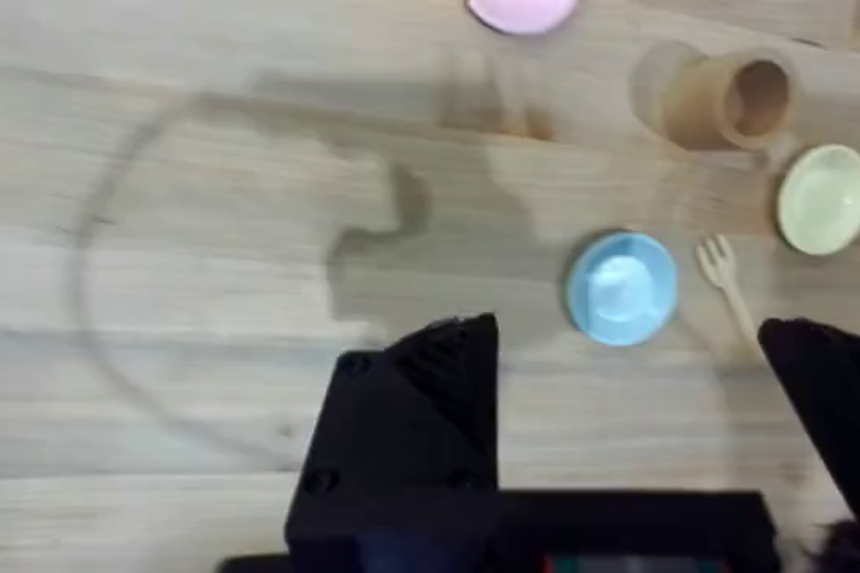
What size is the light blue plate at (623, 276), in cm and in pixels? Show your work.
Real span ≈ 7.7 cm
Opposite edges: (621, 233), (621, 344)
Span in the image = 344 - 233 = 111 px
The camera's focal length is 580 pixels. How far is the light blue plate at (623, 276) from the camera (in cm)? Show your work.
Depth = focal length × real span / span in the image = 580 × 7.7 / 111 = 40.2 cm
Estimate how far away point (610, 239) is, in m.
0.383
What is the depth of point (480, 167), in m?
0.361
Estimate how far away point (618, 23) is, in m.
0.363
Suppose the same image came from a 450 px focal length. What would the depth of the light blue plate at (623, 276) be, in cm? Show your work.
Depth = focal length × real span / span in the image = 450 × 7.7 / 111 = 31.2 cm
